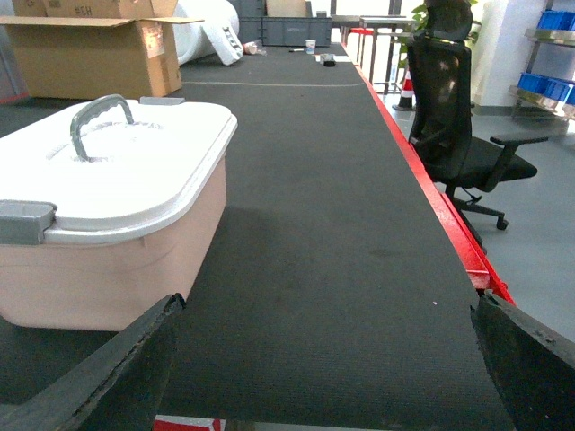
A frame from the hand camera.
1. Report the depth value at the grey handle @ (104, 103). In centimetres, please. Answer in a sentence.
In this image, the depth of the grey handle @ (104, 103) is roughly 38.1 centimetres.
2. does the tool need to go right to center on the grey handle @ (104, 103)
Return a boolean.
false
